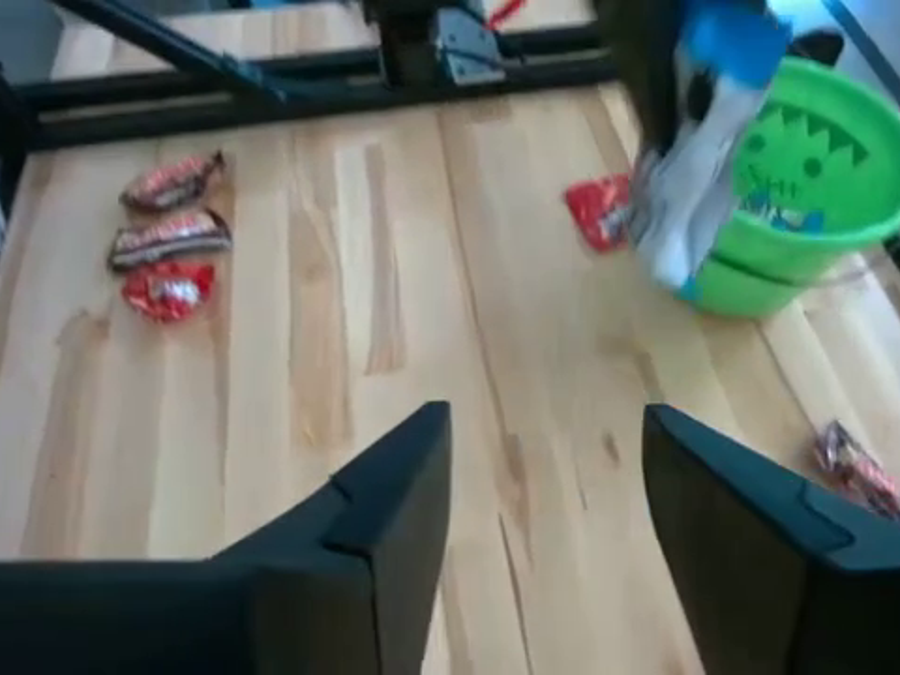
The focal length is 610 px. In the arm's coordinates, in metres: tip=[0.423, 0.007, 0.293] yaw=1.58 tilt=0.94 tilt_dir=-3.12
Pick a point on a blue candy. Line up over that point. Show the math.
Blue candy: at (724, 44)
Spot straight below the gripper: (536, 645)
Error right in the image ≈ 0.041 m
Error up in the image ≈ 0.089 m
Image right, in the arm's axes = (cos(yaw), sin(yaw)) = (cos(1.58), sin(1.58)) = (-0.009, 1.000)
Image up, in the arm's axes = (-sin(yaw), cos(yaw)) = (-1.000, -0.009)
Move = error right · image right + error up · image up = 0.041 · (-0.009, 1.000) + 0.089 · (-1.000, -0.009) = (-0.089, 0.040) m
Target = tip + move = (0.423, 0.007) + (-0.089, 0.040) = (0.334, 0.047) m
Distance to move = √((-0.089)² + 0.040²) = 0.098 m
Lined up to begin with (within 0.02 m)? 0.098 ≥ 0.02, so no
